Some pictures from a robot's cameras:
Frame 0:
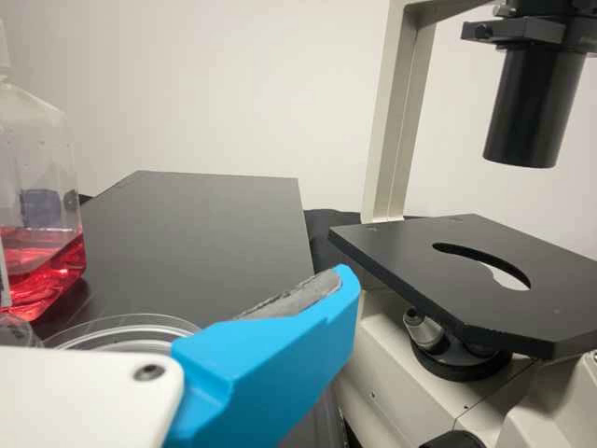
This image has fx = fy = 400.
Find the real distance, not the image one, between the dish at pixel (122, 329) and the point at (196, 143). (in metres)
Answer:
0.785 meters
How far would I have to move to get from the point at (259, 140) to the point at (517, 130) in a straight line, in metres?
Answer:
0.741 meters
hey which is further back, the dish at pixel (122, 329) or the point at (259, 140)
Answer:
The point at (259, 140)
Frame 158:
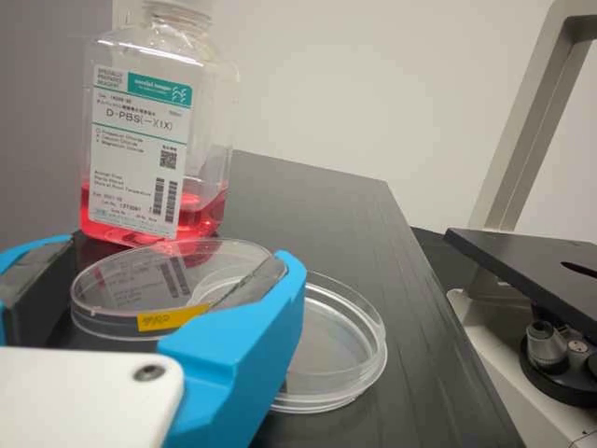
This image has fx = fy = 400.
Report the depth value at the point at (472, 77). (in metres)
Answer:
0.869 meters
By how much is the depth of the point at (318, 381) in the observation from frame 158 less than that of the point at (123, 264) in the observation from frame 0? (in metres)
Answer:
0.158 meters
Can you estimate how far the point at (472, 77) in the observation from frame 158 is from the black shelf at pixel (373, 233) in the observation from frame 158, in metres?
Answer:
0.660 meters
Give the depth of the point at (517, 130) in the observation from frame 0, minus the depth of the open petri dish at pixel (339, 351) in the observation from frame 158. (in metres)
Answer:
0.065 meters
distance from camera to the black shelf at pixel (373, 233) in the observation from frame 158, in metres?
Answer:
0.374 meters
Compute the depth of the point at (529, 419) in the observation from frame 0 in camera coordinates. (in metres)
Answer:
0.243 meters
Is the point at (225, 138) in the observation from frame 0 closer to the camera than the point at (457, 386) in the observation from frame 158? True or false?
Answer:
False
